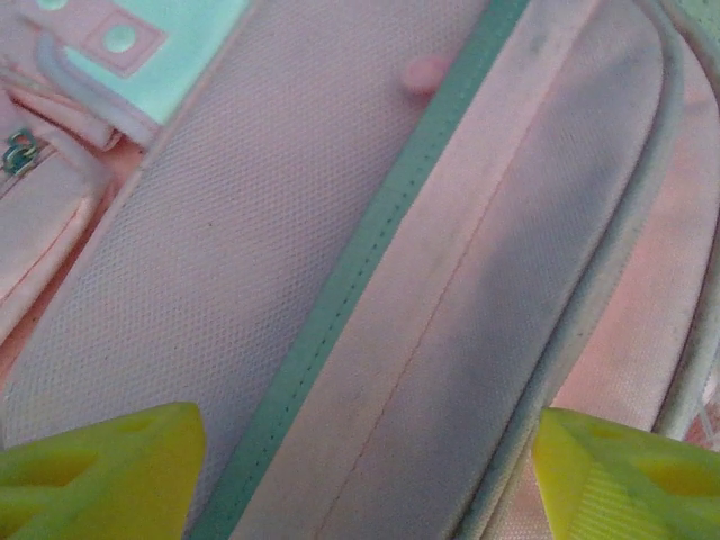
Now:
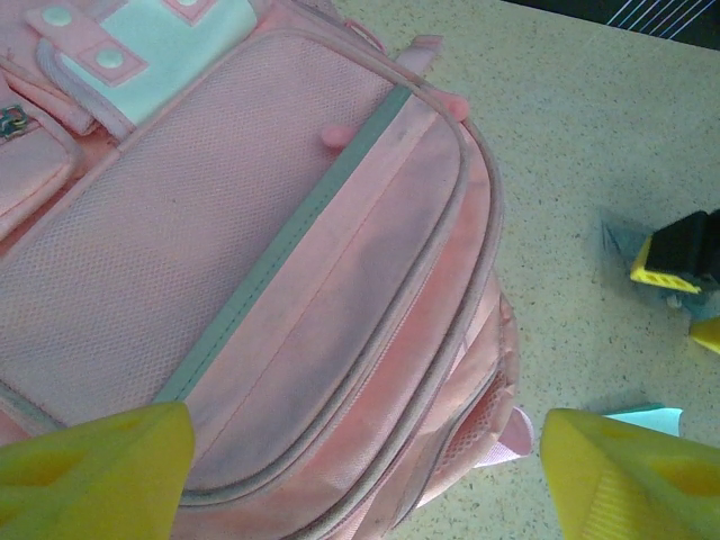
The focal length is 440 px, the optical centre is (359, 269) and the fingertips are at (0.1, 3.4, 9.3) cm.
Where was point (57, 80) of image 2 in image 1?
[64, 85]
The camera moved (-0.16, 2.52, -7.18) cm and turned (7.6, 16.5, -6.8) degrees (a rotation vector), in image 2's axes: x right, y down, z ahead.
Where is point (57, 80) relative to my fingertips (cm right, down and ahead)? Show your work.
Same point in image 1: (64, 85)
Lens distortion: small
With the camera's turn undone = (64, 85) rotated by (-7.6, -16.5, 6.8) degrees = (-113, 62)
Shift in x = -113 - 57 = -170 px
Pixels from centre = -113 - 359 = -472 px
Depth = (focal length × move right - pixels from centre × move ahead) / shift = (440 × (-0.16) - (-472) × (-7.18)) / (-170) = (-70.4 - 3388.96) / (-170) = -3459.36 / (-170) = 20.3 cm
Right of the camera ≈ -14.1 cm
Down from the camera ≈ -8.9 cm
Offset = (right, down, depth) - fingertips = (-14.1, -8.9, 20.3) - (0.1, 3.4, 9.3) = (-14.2, -12.3, 11.0) cm
Between the fingers? no
